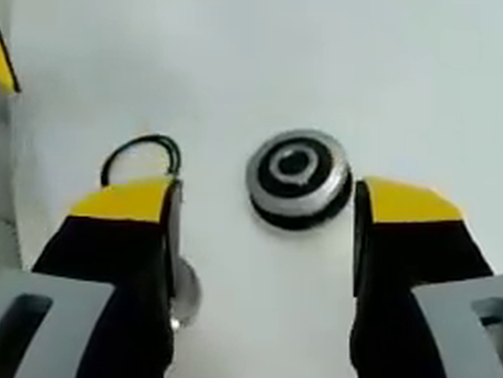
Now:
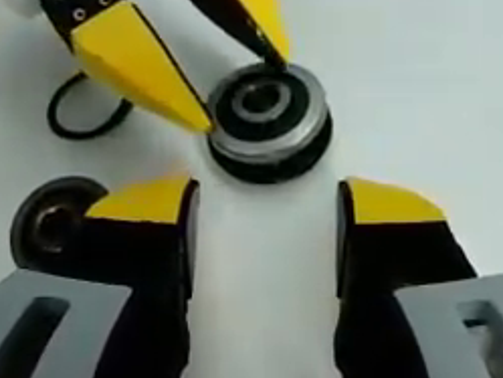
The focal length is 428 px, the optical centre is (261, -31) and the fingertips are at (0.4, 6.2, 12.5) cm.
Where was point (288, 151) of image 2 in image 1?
[318, 204]
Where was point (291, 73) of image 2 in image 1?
[317, 140]
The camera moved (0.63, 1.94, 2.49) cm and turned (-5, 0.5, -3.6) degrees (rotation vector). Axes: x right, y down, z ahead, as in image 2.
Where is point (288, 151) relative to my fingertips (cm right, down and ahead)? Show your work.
Same point in image 1: (318, 204)
Lens distortion: too large to triangulate
Depth by eye: about 12.2 cm
Right of the camera: about 0.8 cm
Down from the camera: about 5.6 cm
From the fingertips = (right, down, depth) - fingertips = (0.8, 5.6, 12.2) - (0.4, 6.2, 12.5) = (0.4, -0.6, -0.3) cm
Is that point where the fingertips would close? yes
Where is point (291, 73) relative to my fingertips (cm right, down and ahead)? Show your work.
Same point in image 1: (317, 140)
Lens distortion: too large to triangulate
Depth by eye: about 14.5 cm
Right of the camera = (x - centre x) * depth / focal length = (291 - 261) * 14.5 / 428 = 1.0 cm
Down from the camera = (y - centre y) * depth / focal length = (73 - (-31)) * 14.5 / 428 = 3.5 cm
From the fingertips = (right, down, depth) - fingertips = (1.0, 3.5, 14.5) - (0.4, 6.2, 12.5) = (0.6, -2.7, 2.0) cm
Is that point where the fingertips would close? no
